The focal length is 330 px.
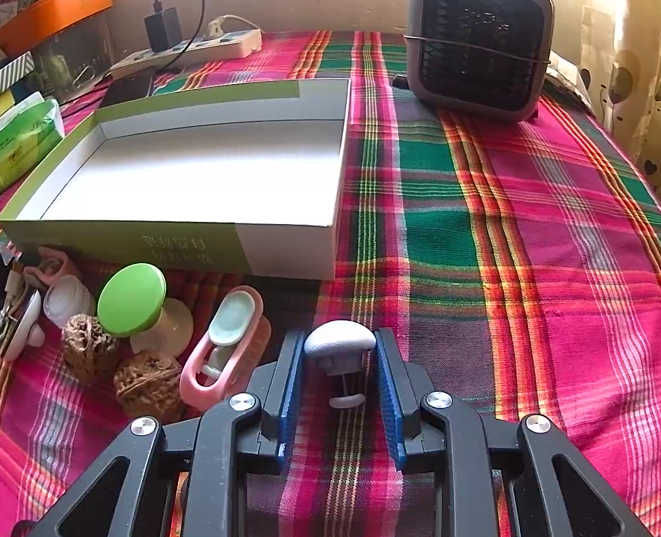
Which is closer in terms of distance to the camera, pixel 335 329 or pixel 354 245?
pixel 335 329

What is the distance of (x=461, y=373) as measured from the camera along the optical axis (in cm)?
11.9

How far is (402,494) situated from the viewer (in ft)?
0.298

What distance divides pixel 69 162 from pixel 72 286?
159mm

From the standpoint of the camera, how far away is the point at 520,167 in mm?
199

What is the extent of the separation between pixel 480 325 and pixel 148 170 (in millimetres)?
233

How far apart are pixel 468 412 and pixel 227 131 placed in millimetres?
242

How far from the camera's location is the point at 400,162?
20.0 centimetres

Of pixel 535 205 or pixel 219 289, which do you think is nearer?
pixel 219 289

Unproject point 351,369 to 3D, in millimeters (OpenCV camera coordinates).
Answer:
(7, 36, 113)

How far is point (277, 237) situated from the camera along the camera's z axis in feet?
0.411

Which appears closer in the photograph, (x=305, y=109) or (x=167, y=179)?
(x=167, y=179)

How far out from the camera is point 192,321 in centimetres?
13.7

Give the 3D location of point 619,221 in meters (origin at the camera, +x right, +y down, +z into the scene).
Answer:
(0.206, -0.031, 0.166)

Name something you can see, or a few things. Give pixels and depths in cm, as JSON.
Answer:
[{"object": "small grey fan", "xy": [477, 36], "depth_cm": 18.2}, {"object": "open green-and-white box", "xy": [166, 249], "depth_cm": 13.9}, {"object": "pink holder", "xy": [220, 352], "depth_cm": 11.1}]

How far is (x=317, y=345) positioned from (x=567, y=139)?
0.294 m

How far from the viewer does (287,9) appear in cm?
43.5

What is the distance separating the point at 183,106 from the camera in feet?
0.741
